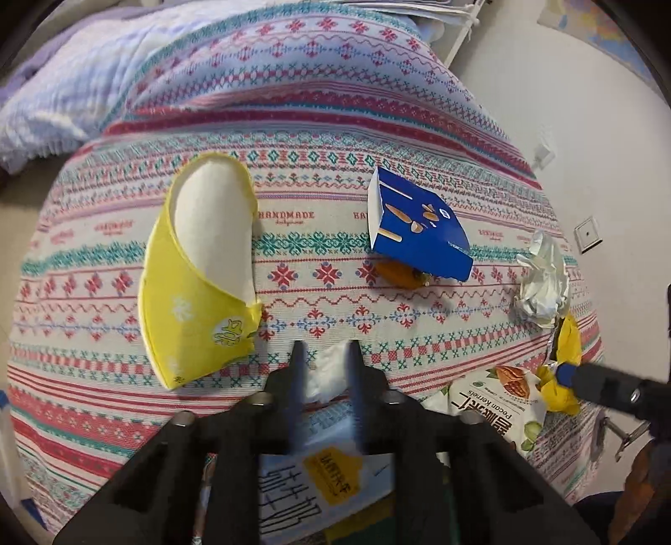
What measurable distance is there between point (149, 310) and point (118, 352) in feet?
0.186

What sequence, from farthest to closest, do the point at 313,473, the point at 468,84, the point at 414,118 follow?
the point at 468,84 → the point at 414,118 → the point at 313,473

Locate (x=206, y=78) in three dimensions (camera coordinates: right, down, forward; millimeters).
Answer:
(-115, -195, 168)

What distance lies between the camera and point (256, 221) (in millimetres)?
173

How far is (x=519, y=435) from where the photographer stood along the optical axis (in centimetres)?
9.3

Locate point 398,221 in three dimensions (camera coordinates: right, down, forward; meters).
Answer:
(0.040, -0.035, 0.142)

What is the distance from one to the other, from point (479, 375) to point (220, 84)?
0.322 m

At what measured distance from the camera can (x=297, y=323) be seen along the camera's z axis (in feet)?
0.495

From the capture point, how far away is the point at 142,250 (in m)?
0.146

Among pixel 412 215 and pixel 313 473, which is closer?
pixel 313 473

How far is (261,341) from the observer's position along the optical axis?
14.2cm

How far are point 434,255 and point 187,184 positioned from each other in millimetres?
136

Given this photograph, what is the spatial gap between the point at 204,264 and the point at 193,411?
3.38 inches

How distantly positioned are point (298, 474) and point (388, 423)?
53 mm

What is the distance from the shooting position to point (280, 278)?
0.160 meters

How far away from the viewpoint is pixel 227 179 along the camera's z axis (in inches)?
4.37

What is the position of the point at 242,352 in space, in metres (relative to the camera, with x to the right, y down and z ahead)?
(-0.041, 0.033, 0.116)

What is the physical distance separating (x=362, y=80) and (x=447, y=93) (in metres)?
0.096

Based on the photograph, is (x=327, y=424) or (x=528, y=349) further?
(x=528, y=349)

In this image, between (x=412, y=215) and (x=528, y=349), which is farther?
(x=528, y=349)

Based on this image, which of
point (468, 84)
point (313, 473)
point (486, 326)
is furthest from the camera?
point (468, 84)

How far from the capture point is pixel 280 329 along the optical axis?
14.7cm

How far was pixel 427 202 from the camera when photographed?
7.15 inches
